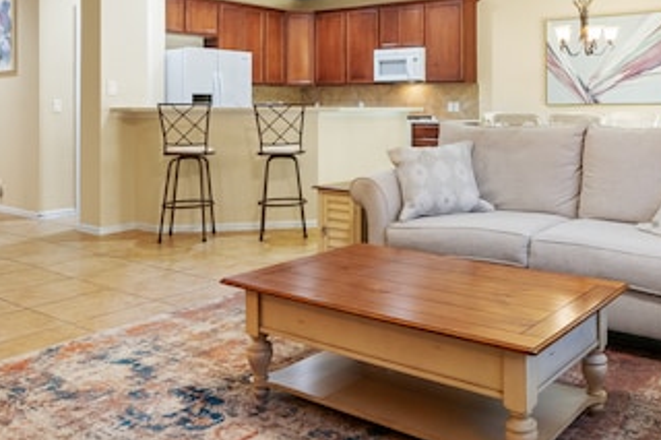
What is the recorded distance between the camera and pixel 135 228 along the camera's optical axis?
6.00 meters

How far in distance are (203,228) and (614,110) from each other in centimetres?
405

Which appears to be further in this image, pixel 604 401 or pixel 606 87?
pixel 606 87

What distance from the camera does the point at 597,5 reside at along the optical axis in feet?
20.2

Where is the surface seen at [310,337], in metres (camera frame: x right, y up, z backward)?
(-0.05, -0.37, -2.21)

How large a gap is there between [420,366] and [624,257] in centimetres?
112

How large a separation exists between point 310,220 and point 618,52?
11.3ft

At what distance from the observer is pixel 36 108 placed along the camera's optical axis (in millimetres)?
6677

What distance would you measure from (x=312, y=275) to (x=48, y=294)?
2156 mm

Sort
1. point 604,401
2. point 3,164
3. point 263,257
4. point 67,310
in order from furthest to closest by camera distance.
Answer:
1. point 3,164
2. point 263,257
3. point 67,310
4. point 604,401

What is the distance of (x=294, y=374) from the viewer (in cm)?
244

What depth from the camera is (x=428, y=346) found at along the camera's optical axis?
6.17ft

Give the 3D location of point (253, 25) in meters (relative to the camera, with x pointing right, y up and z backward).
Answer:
(-0.93, 2.41, -8.23)

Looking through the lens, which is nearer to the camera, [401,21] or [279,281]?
[279,281]

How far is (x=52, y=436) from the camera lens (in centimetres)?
230

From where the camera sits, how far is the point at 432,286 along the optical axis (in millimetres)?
2223

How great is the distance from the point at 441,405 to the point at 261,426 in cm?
58

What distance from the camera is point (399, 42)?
7.58 m

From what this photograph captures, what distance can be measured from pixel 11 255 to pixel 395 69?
430 centimetres

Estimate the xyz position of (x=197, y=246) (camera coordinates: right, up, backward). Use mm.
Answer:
(-936, -174, -5163)

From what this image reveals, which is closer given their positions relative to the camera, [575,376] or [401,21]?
[575,376]

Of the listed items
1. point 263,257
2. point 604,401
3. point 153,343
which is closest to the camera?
point 604,401

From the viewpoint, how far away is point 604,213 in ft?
10.2
